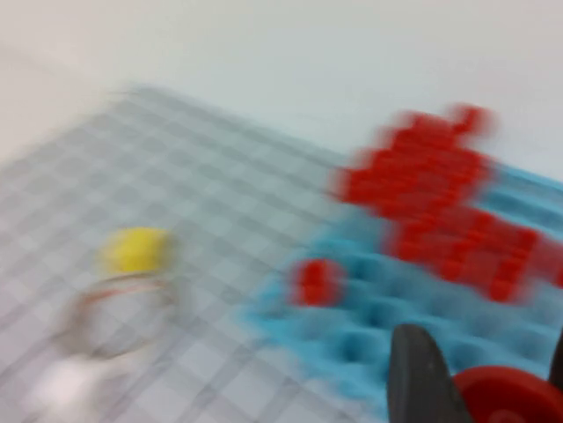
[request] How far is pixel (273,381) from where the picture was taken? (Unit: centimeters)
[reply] about 38.5cm
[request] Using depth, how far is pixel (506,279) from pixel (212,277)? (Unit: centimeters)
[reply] about 23.7cm
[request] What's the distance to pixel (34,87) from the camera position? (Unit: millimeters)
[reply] about 720mm
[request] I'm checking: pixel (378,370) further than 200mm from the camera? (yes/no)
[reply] yes
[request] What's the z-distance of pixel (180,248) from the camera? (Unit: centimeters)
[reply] about 49.3cm
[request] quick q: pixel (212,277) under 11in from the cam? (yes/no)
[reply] no
